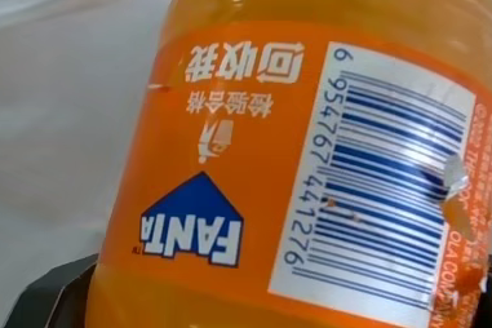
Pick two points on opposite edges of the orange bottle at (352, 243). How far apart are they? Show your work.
Real size ≈ 5.3 cm
Edges: (118, 197), (483, 269)
Apparent size = √((483 − 118)² + (269 − 197)²) = 372 px
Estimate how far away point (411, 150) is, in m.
0.065
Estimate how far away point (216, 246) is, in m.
0.066
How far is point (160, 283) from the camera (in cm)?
6.6
